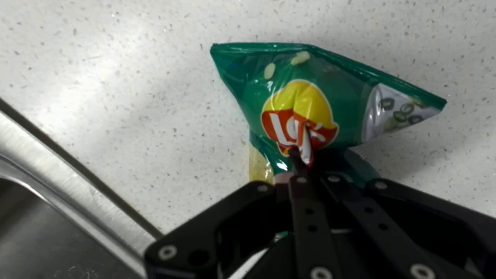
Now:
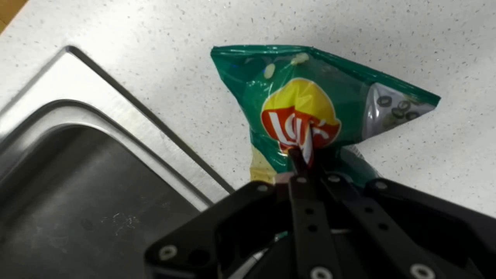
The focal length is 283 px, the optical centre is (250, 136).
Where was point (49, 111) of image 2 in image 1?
out of view
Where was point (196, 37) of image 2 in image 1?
[129, 68]
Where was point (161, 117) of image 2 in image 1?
[90, 167]
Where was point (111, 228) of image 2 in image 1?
out of view
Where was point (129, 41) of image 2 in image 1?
[44, 73]
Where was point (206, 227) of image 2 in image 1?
on the gripper
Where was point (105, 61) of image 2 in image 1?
[16, 98]
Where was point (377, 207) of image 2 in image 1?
on the gripper
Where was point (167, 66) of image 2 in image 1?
[94, 104]
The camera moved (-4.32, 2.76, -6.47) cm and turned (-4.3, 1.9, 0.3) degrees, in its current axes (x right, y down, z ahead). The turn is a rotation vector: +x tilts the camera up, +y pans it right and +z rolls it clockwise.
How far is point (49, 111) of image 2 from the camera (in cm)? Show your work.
Match in image 1: out of view, so can't triangulate
Depth by eye ≈ 27.8 cm
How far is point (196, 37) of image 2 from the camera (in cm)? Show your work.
Match in image 1: (129, 68)
Lens distortion: small
With the camera's turn undone = (129, 68) rotated by (4.3, -1.9, -0.3) degrees = (115, 45)
Disparity in x = 115 - 196 = -81 px
Pixels from centre = 115 - 250 = -135 px
Depth = (focal length · move right - pixels from centre · move ahead) / disparity = (283 · (-4.32) - (-135) · (-6.47)) / (-81) = (-1222.56 - 873.45) / (-81) = -2096.01 / (-81) = 25.9 cm
